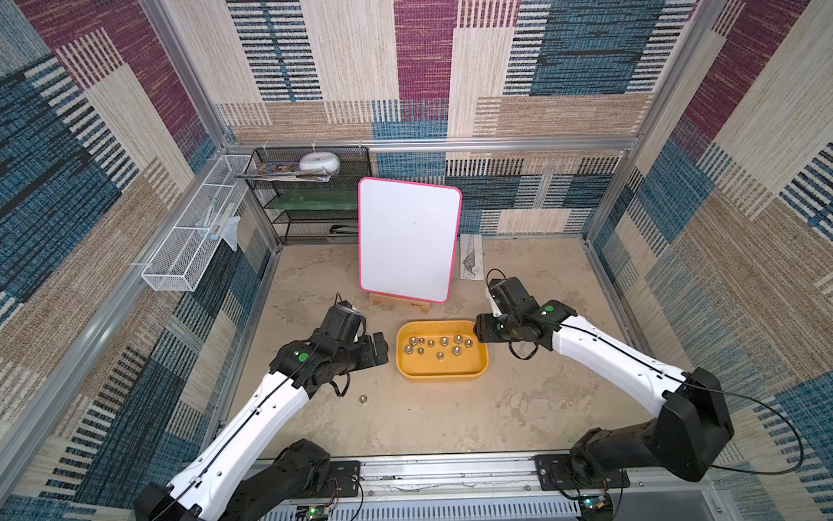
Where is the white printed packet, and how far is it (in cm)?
(471, 243), 120.4 cm
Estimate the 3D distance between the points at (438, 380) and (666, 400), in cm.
55.6
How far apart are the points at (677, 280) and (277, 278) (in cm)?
118.6
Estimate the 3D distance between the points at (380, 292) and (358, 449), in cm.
43.0
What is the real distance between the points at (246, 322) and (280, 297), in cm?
13.5
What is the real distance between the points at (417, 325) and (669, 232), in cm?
73.5
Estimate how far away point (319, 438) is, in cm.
81.3
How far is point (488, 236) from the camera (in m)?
1.266
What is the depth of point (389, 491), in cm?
73.5
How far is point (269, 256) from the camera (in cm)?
124.8
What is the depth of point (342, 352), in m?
0.609
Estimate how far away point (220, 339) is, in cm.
92.6
